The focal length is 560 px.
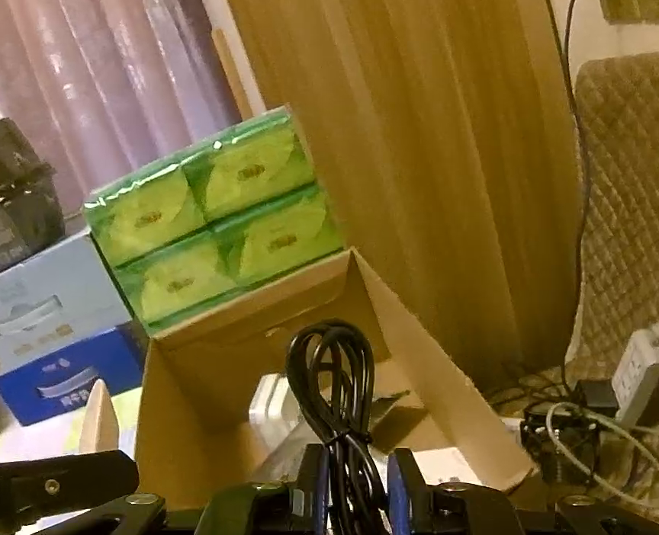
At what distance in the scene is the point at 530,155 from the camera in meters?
0.931

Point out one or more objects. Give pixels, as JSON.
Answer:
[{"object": "coiled black audio cable", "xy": [339, 407]}]

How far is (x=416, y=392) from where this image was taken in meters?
0.505

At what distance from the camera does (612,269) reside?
830mm

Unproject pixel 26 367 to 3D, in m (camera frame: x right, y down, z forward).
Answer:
(-0.412, 0.126, 0.687)

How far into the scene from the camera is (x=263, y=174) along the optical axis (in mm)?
625

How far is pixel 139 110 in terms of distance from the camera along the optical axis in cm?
155.4

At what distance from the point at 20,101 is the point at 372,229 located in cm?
121.1

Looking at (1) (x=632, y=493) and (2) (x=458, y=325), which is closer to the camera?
(1) (x=632, y=493)

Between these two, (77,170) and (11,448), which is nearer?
(11,448)

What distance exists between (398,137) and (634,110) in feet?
1.186

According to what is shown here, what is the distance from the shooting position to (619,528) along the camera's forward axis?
0.232 feet

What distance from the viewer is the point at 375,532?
0.389 ft

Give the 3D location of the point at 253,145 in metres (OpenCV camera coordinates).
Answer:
(-0.083, -0.134, 0.615)

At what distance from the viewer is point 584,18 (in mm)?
776

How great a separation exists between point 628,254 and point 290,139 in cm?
53.3

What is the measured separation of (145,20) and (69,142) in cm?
42.2

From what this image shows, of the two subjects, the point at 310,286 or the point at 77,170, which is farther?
the point at 77,170
